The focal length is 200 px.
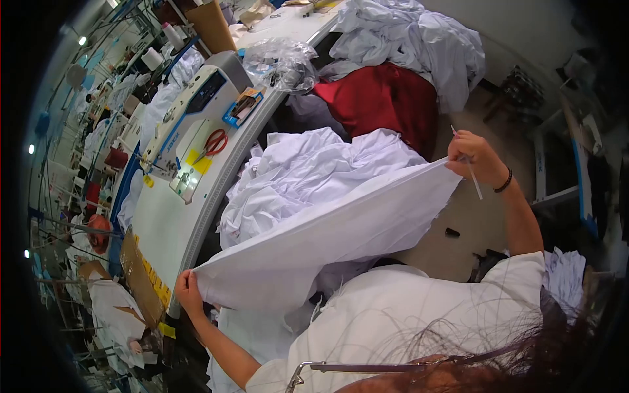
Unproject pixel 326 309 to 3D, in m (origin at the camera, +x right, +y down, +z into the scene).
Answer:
(-0.005, 0.234, 0.362)

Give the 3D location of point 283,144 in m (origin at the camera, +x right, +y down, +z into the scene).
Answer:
(-0.156, -0.174, 0.664)

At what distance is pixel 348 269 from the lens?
0.665 metres

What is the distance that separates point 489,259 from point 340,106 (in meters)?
1.290

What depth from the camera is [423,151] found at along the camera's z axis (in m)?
0.957

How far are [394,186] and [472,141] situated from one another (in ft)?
0.474

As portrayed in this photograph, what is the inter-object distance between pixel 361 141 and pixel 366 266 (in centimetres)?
49.0

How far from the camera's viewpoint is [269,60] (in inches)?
29.49

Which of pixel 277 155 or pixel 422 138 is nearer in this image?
pixel 277 155

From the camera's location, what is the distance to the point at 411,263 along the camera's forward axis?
1161 millimetres

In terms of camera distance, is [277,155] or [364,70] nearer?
[277,155]

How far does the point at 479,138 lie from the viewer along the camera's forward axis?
23.3 centimetres

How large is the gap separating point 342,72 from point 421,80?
0.396 m

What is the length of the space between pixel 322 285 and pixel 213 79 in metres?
0.803

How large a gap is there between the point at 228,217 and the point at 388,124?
725mm

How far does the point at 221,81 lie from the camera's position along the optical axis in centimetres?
55.2

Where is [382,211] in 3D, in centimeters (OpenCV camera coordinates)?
(10.5, 3.4, 38.4)

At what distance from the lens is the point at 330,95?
873 mm

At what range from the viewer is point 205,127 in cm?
70.0

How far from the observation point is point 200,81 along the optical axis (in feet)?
1.623
